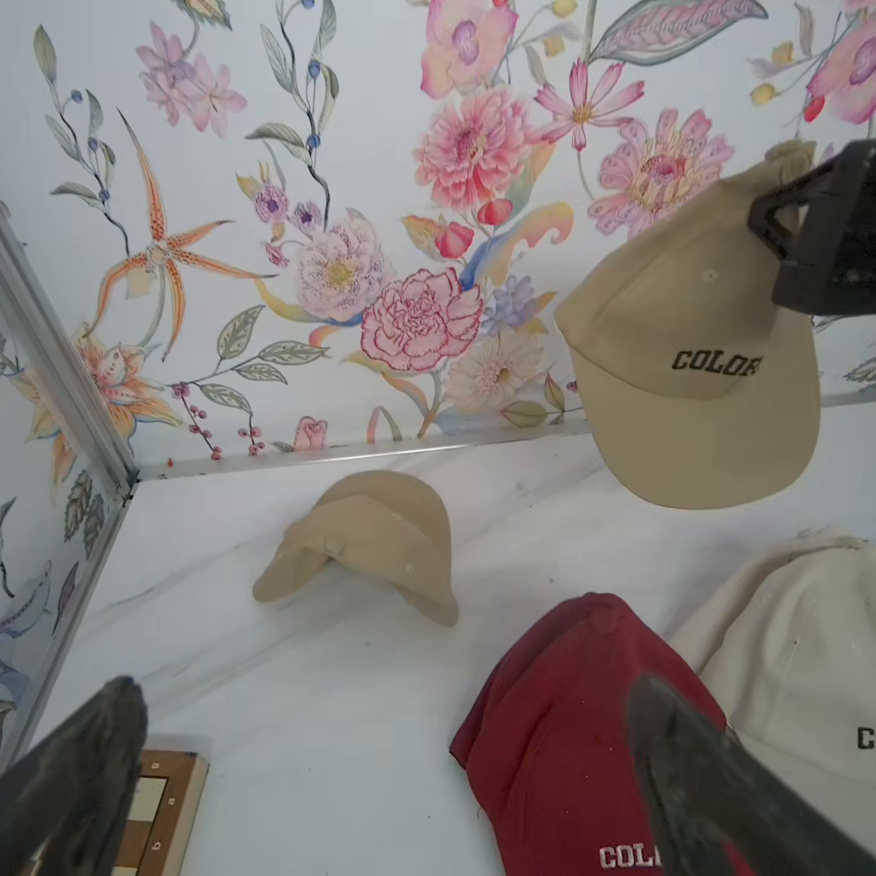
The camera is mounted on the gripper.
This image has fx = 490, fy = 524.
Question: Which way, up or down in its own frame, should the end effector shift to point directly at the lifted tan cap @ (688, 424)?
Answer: down

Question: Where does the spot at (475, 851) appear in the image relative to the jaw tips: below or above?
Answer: below

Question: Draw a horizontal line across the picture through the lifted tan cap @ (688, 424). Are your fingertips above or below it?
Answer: below

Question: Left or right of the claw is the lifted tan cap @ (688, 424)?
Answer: right

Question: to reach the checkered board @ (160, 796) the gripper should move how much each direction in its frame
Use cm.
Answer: left: 17.4; down: 31.6; forward: 15.3

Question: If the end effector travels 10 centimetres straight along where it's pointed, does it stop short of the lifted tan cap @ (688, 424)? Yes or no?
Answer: yes

